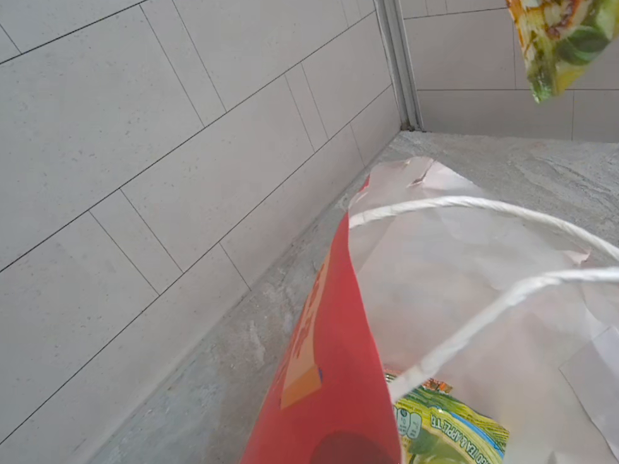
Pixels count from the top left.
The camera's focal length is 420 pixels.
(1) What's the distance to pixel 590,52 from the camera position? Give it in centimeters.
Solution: 20.3 centimeters
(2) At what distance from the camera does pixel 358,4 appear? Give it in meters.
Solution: 0.733 meters
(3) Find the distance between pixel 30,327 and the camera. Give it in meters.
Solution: 0.482 meters
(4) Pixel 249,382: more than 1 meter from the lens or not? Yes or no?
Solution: no
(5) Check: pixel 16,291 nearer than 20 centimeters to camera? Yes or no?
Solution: no
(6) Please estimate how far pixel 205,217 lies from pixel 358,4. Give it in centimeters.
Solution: 42.7 centimeters
